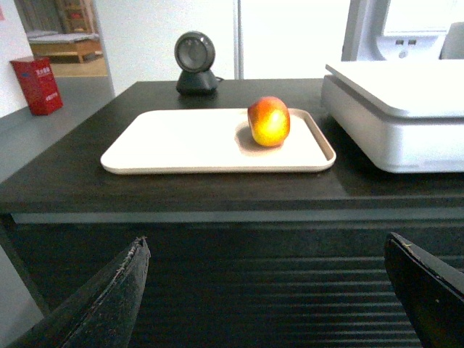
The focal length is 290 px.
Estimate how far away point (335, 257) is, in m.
0.348
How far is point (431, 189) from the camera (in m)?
0.320
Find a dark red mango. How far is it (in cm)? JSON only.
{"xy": [269, 122], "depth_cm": 39.4}
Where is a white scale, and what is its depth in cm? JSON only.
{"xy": [395, 116], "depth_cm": 30.0}
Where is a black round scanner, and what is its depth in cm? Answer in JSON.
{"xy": [196, 61], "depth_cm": 66.6}
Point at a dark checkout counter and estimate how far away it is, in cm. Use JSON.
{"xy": [217, 188], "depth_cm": 33.5}
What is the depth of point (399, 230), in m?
0.333
